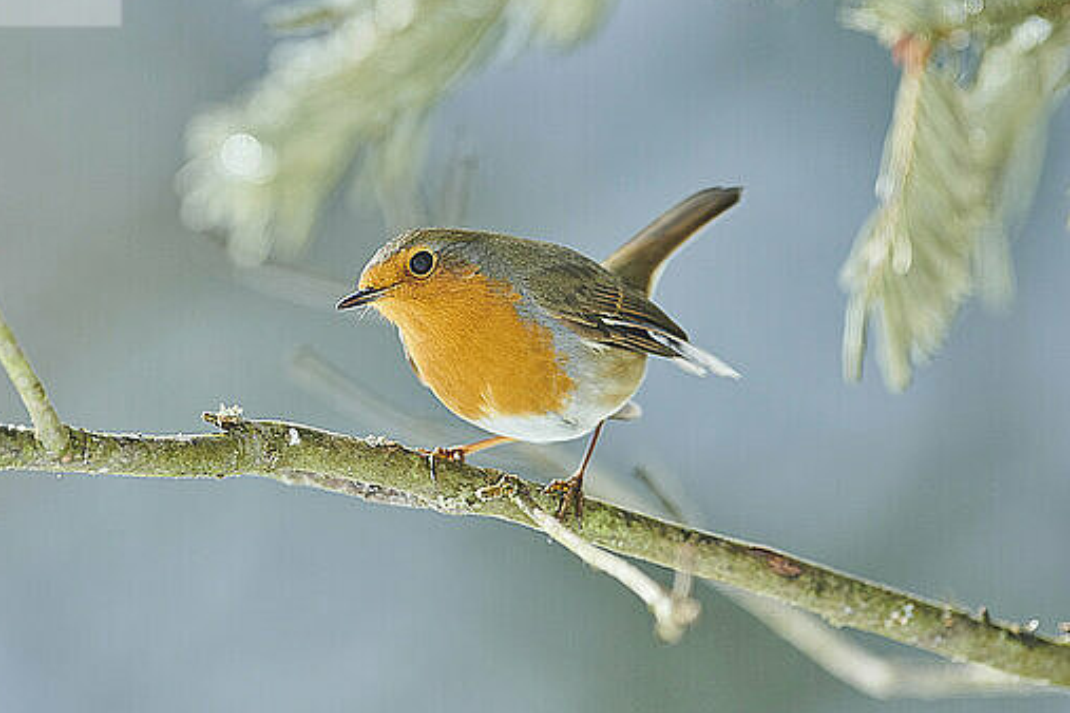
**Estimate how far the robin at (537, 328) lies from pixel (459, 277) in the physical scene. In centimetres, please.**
As the crow flies, pixel (459, 277) to the robin at (537, 328) is 2.6 centimetres.

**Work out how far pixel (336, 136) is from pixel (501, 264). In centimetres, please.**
The actual distance between pixel (336, 136) and pixel (501, 264) is close to 6.7 centimetres.

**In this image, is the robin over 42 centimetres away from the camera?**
Yes

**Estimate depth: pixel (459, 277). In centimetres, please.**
The photo places pixel (459, 277) at a depth of 59.0 centimetres.

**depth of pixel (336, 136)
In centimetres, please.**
The camera sees pixel (336, 136) at a depth of 62.7 centimetres.

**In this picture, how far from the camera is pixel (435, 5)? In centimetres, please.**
The distance from the camera to pixel (435, 5) comes out to 60.2 centimetres.

